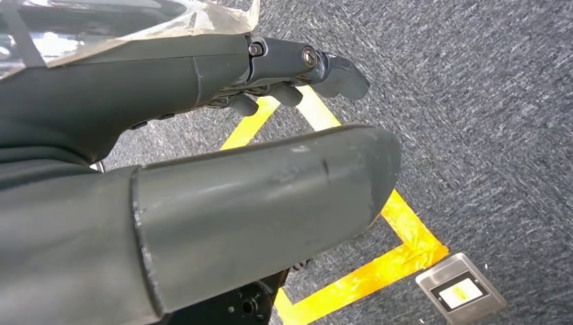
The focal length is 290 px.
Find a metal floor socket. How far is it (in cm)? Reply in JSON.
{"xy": [464, 296], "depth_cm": 56.9}
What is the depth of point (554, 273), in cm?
50.6
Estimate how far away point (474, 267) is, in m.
0.557
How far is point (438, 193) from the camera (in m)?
0.581
